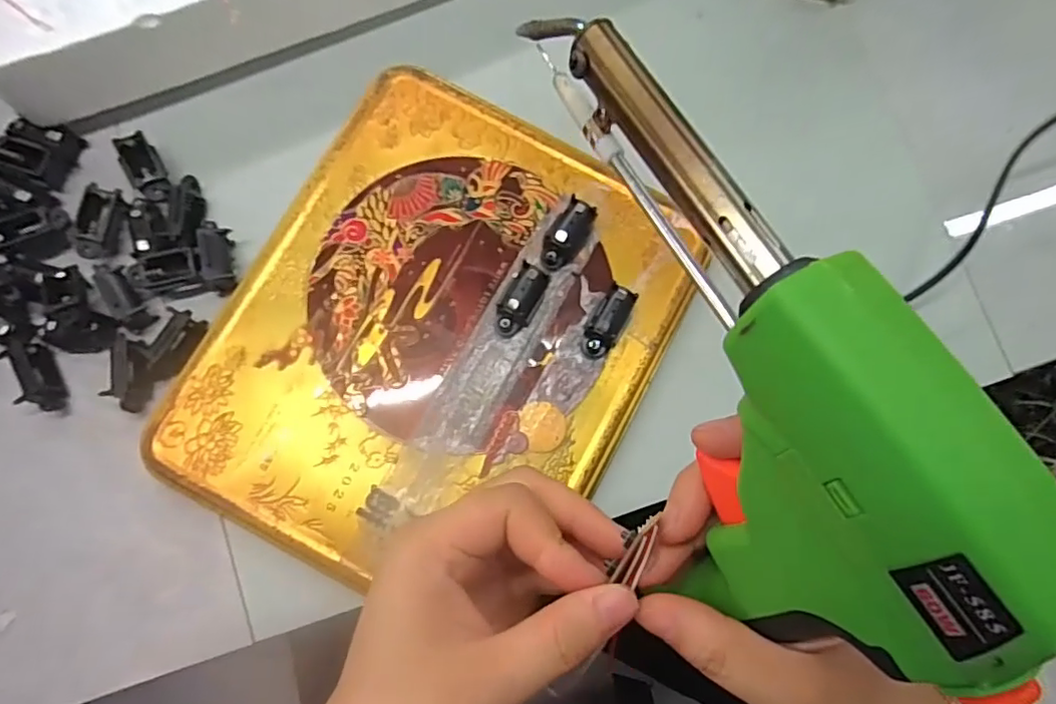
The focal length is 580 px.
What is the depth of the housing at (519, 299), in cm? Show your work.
Edges: (538, 267), (500, 335)
Physical span ≈ 3.7 cm
Span in pixels = √((538 − 500)² + (335 − 267)²) = 78 px
Distance = focal length × physical span ÷ span in pixels = 580 × 3.7 ÷ 78 = 27.5 cm
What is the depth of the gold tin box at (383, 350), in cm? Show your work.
Edges: (574, 149), (300, 559)
Physical span ≈ 23.9 cm
Span in pixels = √((574 − 300)² + (559 − 149)²) = 493 px
Distance = focal length × physical span ÷ span in pixels = 580 × 23.9 ÷ 493 = 28.1 cm
